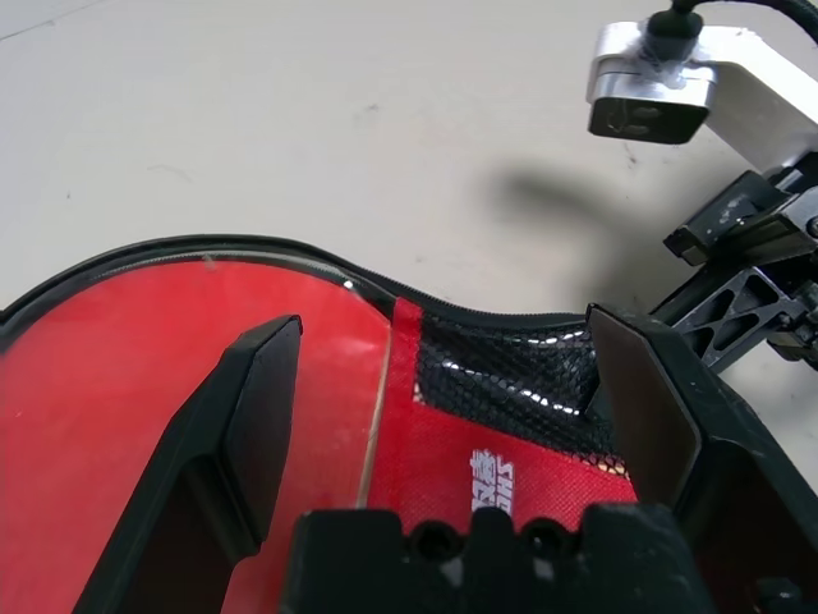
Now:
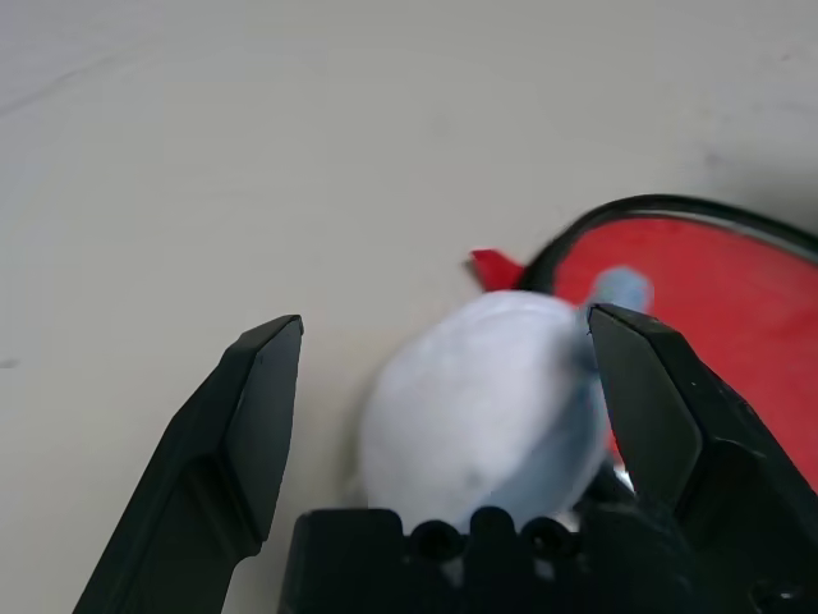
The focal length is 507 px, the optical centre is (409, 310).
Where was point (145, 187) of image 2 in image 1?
[73, 134]
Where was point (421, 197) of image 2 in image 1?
[366, 167]
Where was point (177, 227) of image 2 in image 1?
[104, 179]
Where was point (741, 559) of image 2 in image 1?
on the gripper
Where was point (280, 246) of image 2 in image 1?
[214, 207]
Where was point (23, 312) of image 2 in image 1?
out of view
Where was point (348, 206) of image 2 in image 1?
[290, 171]
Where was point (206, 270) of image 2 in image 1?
[132, 226]
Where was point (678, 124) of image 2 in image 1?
hidden
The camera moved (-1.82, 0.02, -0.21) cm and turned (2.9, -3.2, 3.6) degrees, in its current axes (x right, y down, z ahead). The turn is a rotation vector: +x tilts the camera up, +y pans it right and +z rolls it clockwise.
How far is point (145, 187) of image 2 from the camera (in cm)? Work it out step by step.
Match in image 1: (73, 134)
Lens distortion: small
Corrected for the turn = (73, 134) rotated by (-2.9, 3.2, -3.6) degrees = (108, 187)
Parallax in x = 108 - 145 = -37 px
Pixels from centre = 108 - 409 = -301 px
Depth = (focal length * move right - pixels from centre * move ahead) / parallax = (507 * (-1.82) - (-301) * (-0.21)) / (-37) = (-922.74 - 63.21) / (-37) = -985.95 / (-37) = 26.6 cm
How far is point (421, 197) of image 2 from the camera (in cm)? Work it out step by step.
Match in image 1: (366, 167)
Lens distortion: small
Corrected for the turn = (366, 167) rotated by (-2.9, 3.2, -3.6) degrees = (387, 197)
Parallax in x = 387 - 421 = -34 px
Pixels from centre = 387 - 409 = -22 px
Depth = (focal length * move right - pixels from centre * move ahead) / parallax = (507 * (-1.82) - (-22) * (-0.21)) / (-34) = (-922.74 - 4.62) / (-34) = -927.36 / (-34) = 27.3 cm
